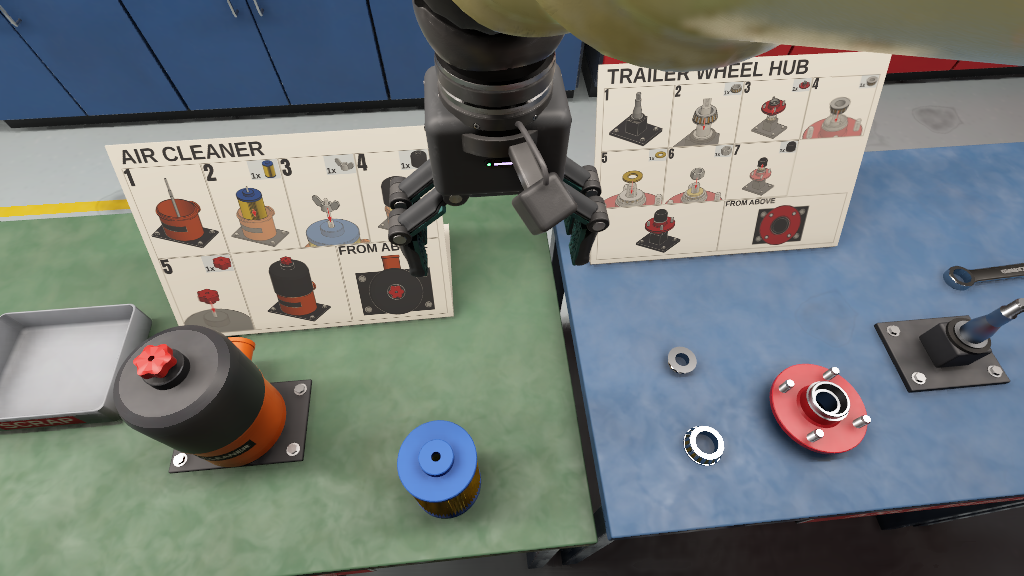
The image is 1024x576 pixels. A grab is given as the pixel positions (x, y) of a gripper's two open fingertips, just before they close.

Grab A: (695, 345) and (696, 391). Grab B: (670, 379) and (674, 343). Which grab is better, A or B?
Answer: B

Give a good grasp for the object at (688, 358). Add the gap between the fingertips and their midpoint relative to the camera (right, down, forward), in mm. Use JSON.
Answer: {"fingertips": [[661, 349], [699, 376]], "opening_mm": 64, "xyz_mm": [246, 110, 759]}

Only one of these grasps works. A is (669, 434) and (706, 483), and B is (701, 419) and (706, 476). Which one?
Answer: B

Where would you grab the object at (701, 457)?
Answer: [[682, 423], [722, 469]]

